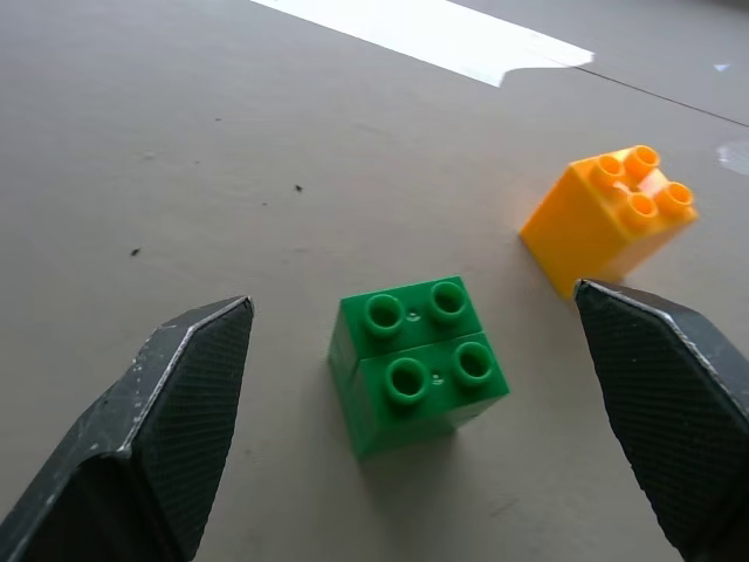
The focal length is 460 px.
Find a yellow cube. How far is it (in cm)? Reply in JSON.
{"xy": [606, 223], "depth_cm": 14.5}
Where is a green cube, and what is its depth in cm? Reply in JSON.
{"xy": [417, 364], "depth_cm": 10.4}
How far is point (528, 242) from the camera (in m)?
0.174
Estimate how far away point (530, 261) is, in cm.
17.1
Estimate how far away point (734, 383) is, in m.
0.061
